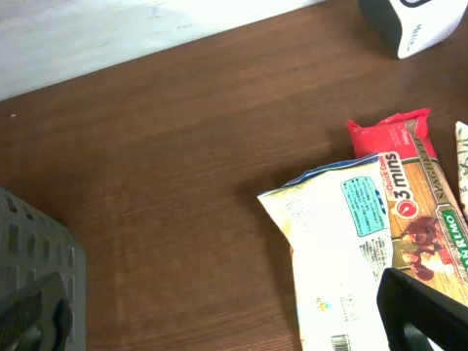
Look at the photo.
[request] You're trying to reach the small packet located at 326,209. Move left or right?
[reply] Right.
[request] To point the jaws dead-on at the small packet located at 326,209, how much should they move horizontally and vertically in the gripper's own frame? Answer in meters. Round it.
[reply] 0.11 meters right / 0.10 meters down.
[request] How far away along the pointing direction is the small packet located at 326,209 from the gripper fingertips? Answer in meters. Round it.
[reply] 0.21 meters.
